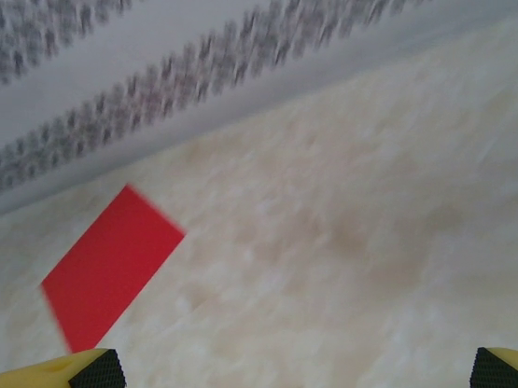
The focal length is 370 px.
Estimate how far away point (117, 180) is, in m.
0.568
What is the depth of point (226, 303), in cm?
35.2
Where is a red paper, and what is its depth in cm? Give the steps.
Pixel: (91, 286)
Edge pixels: (59, 324), (156, 211)
Size in pixels = √((156 - 59)² + (324 - 211)²) = 149 px
Actual size ≈ 18.4 cm
Distance = focal length · actual size / size in pixels = 370 · 18.4 / 149 = 45.7 cm
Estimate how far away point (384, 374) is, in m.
0.258
